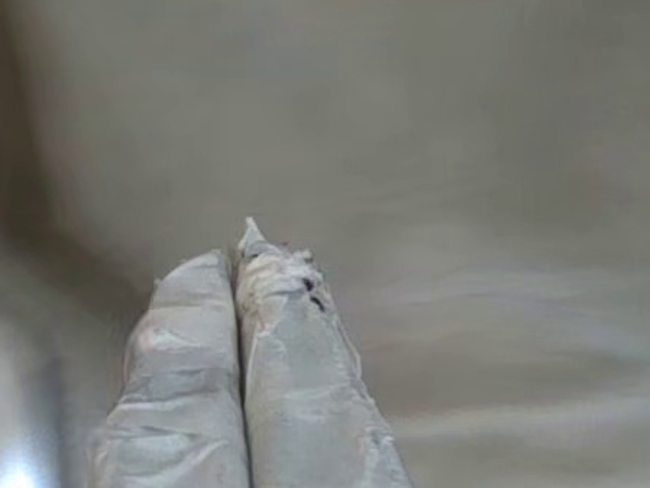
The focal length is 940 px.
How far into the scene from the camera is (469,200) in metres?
0.378

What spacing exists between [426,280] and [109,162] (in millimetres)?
214

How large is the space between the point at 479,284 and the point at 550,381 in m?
0.059

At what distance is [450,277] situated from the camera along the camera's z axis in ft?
1.342

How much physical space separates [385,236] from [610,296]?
0.315 ft

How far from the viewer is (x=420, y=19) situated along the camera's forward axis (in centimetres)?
38.4

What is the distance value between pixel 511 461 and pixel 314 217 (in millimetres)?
166

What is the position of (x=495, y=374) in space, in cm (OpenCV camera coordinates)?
(7.6, 6.1, 44.5)

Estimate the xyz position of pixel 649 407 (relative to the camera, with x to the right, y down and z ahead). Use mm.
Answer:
(127, 66, 396)

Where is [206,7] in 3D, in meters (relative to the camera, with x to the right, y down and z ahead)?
(-0.051, -0.099, 0.400)

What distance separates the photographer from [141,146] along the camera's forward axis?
1.656 ft

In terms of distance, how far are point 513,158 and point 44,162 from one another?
338 millimetres

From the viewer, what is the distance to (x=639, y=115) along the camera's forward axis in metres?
0.377

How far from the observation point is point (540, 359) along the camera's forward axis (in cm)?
41.6

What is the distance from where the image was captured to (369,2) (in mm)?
382

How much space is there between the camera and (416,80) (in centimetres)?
38.0

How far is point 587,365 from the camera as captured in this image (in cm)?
40.0
